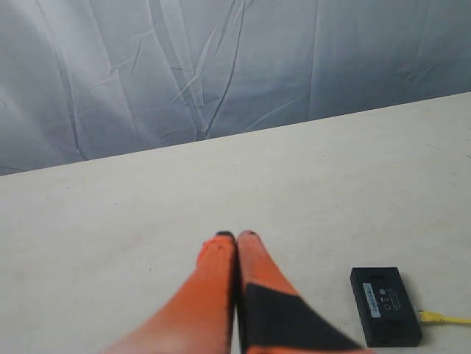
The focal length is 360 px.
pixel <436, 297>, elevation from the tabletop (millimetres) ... 0
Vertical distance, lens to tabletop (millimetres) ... 412
